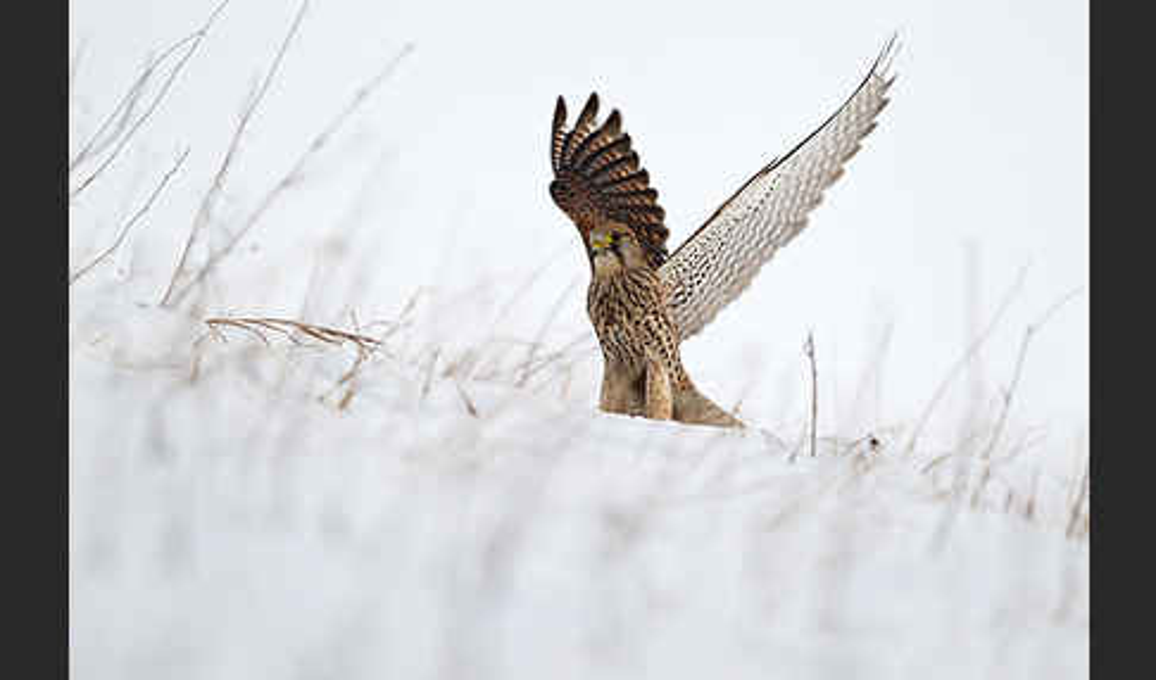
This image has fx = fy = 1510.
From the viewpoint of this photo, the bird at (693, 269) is 185 cm away.
